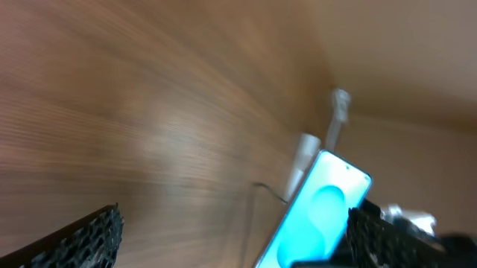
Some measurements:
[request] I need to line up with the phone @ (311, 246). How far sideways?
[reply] Right: 7.3 centimeters.
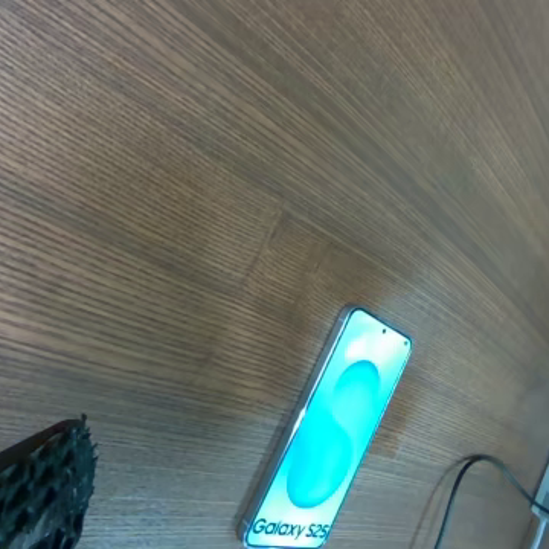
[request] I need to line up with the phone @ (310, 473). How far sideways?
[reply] Left: 1.3 centimeters.
